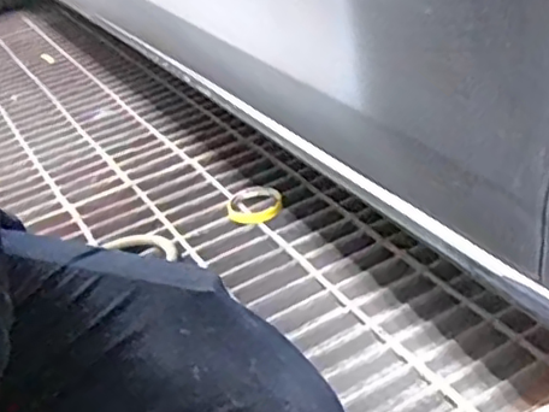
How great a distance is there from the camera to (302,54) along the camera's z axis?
560mm

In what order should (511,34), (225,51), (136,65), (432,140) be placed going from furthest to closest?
1. (136,65)
2. (225,51)
3. (432,140)
4. (511,34)

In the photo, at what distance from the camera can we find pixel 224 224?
107.7cm

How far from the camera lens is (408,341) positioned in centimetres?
82.9

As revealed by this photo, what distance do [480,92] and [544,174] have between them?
0.056 m

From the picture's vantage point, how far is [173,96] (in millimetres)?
1464

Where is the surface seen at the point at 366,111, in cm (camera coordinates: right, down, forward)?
(6.3, -6.5, 51.2)

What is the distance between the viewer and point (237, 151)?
4.116 feet

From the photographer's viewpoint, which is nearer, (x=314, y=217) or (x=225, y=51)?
(x=225, y=51)

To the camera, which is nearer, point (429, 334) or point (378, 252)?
point (429, 334)

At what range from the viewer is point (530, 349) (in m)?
0.791

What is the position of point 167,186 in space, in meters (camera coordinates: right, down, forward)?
(-0.172, -0.032, 1.193)

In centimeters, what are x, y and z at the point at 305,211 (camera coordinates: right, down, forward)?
(4.5, 0.8, 108.0)

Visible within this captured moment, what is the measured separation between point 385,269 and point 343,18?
50.9 centimetres

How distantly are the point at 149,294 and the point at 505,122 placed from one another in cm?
23.6

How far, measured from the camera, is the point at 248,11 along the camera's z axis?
60.4cm

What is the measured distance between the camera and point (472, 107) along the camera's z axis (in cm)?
41.5

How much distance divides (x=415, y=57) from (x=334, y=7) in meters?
0.086

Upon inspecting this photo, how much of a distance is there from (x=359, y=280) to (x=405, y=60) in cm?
51.2

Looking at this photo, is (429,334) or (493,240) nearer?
(493,240)

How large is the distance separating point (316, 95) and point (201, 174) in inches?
25.63

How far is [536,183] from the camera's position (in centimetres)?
39.8

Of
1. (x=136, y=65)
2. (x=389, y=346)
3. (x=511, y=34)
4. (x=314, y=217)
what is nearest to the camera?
(x=511, y=34)
